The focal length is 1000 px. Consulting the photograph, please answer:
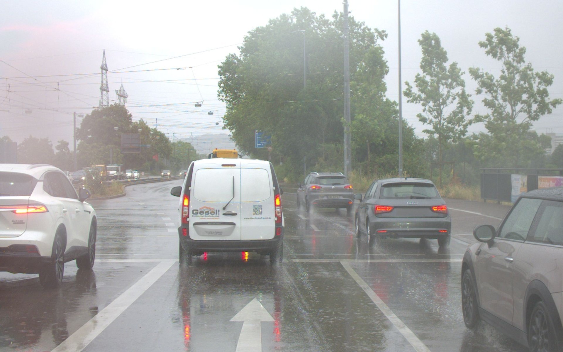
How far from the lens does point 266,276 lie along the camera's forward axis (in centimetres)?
1591

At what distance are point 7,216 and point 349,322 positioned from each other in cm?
472

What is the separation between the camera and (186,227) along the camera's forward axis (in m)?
16.2

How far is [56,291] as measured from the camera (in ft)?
41.7

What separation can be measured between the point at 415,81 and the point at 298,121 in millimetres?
27967

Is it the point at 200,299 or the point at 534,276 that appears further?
the point at 200,299

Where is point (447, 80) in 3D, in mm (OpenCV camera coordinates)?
(8189, -4444, 49028)

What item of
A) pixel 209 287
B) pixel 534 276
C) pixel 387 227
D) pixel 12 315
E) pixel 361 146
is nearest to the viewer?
pixel 534 276

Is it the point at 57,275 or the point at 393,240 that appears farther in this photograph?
the point at 393,240

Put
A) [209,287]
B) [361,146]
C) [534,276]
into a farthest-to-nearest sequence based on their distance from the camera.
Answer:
[361,146] → [209,287] → [534,276]

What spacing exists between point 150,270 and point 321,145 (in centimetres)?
6158

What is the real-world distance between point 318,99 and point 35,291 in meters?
63.0

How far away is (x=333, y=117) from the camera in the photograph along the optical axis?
74769 mm

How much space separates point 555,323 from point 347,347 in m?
2.20

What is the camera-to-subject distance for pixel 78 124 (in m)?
12.9

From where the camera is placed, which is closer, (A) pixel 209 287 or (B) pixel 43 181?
(B) pixel 43 181

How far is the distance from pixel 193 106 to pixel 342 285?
4.02 m

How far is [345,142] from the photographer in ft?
251

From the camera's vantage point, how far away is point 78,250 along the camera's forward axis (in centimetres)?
1286

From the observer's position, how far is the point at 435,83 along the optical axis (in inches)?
1896

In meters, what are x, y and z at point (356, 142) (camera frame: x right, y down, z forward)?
(4.98, -1.91, 65.06)

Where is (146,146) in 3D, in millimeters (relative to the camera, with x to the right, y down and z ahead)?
(-2103, -402, 15829)

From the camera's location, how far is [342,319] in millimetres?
10536
